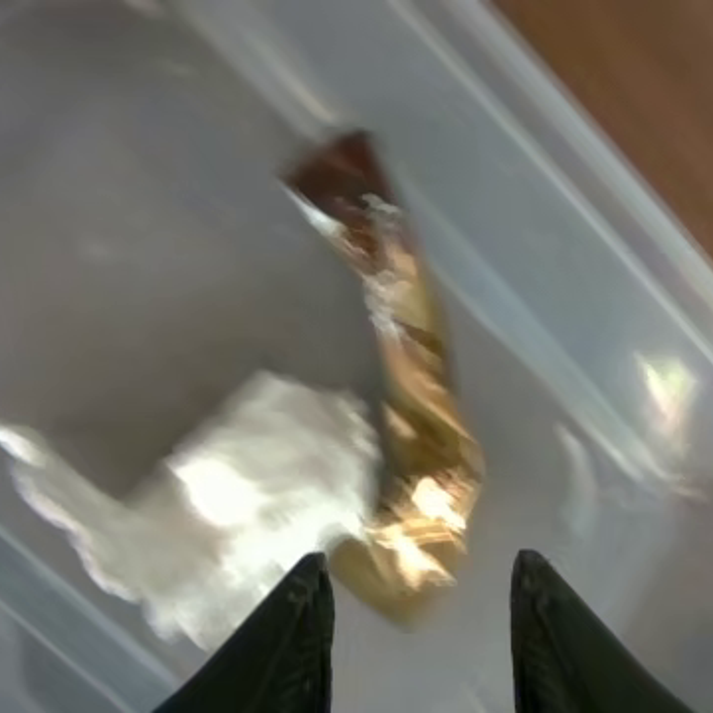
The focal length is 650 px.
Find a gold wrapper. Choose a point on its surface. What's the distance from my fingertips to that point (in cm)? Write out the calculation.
Where the fingertips would meet: at (420, 585), depth ~ 9.5 cm
Gold wrapper: at (397, 565), depth ~ 20.5 cm
Ahead = object depth - fingertip depth = 20.5 - 9.5 = 11.0 cm
Right of the fingertips ~ -0.9 cm
Down from the fingertips ~ 3.3 cm
Distance = sqrt(ahead**2 + right**2 + down**2) = sqrt(11.0**2 + (-0.9)**2 + 3.3**2) = 11.5 cm
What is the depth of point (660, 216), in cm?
29.9
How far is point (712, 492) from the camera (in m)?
0.292
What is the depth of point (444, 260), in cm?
25.7
